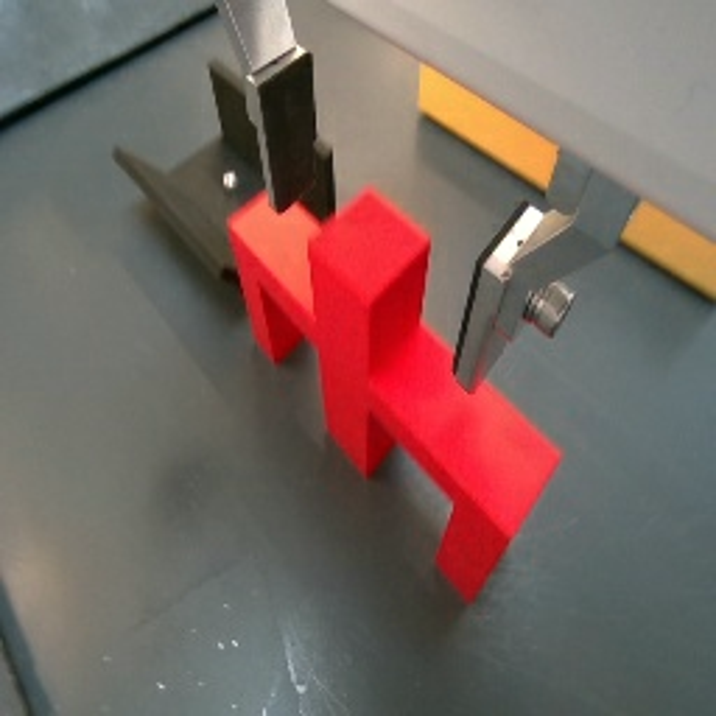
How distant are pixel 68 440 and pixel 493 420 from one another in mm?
215

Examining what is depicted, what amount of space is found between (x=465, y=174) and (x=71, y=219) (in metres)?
0.28

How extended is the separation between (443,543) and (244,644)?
0.296 feet

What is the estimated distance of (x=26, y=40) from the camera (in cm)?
36.1

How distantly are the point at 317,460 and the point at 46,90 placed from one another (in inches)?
13.87

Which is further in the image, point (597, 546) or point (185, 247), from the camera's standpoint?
point (185, 247)

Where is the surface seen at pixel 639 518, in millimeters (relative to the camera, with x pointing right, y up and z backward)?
(137, -57, -205)

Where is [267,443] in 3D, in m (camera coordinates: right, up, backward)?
(-0.043, -0.033, -0.227)

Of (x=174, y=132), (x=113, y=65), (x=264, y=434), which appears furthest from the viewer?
(x=113, y=65)

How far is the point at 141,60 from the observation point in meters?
0.40

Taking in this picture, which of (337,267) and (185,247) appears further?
(185,247)

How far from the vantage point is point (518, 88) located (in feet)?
0.22

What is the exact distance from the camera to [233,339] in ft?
0.84

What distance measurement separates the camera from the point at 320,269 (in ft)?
0.49

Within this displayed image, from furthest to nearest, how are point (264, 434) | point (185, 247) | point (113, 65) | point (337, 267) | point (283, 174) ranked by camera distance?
point (113, 65) → point (185, 247) → point (264, 434) → point (283, 174) → point (337, 267)

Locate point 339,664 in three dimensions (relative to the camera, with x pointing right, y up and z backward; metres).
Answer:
(-0.004, -0.096, -0.181)

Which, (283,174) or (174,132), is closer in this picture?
(283,174)

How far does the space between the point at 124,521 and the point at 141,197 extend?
0.19m

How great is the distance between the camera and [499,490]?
142mm

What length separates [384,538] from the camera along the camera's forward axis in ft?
0.67

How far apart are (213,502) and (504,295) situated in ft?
0.53

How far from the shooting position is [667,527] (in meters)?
0.20

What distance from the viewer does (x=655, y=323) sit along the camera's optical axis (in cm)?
25.5
